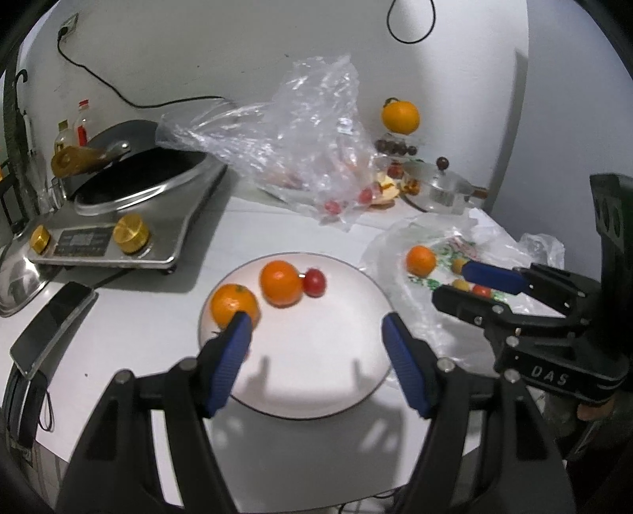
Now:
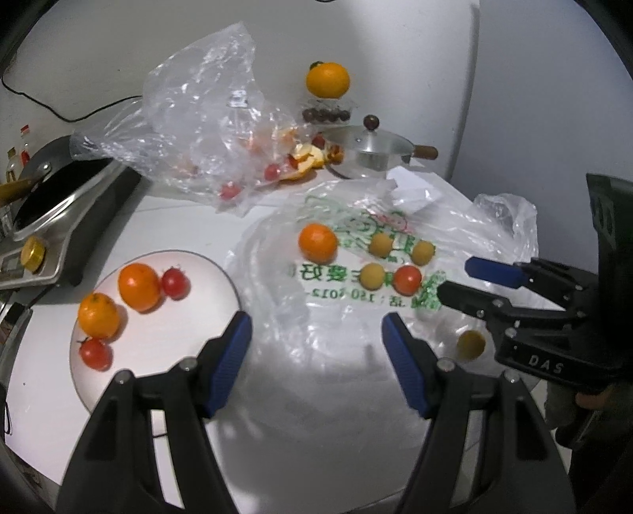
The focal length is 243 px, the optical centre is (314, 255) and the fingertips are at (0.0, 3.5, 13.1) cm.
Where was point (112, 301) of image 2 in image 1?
[253, 294]
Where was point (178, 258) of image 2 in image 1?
[315, 260]
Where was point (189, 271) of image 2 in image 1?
[328, 272]
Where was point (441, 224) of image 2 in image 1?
[498, 254]
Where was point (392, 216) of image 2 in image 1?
[468, 245]
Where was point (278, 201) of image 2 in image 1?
[373, 222]
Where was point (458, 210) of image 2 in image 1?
[511, 244]
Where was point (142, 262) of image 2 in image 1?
[283, 260]
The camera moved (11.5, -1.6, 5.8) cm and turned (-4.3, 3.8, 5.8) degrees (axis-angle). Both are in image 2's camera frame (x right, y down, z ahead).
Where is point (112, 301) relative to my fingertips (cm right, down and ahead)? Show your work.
Match in image 1: (253, 294)
Lens distortion: too large to triangulate
Depth by eye ≈ 16.2 cm
Right of the camera ≈ -18.5 cm
Down from the camera ≈ 4.3 cm
Offset = (right, down, depth) - fingertips = (-18.5, 4.3, 16.2) - (0.0, 3.5, 13.1) = (-18.5, 0.8, 3.1) cm
Between the fingers? no
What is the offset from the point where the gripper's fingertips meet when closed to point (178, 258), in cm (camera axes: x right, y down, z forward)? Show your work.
Match in image 1: (315, 260)
Lens distortion: too large to triangulate
Depth by eye ≈ 21.0 cm
Right of the camera ≈ -13.3 cm
Down from the camera ≈ 0.3 cm
Offset = (right, down, depth) - fingertips = (-13.3, 0.3, 21.0) - (0.0, 3.5, 13.1) = (-13.3, -3.2, 7.9) cm
Between the fingers? no
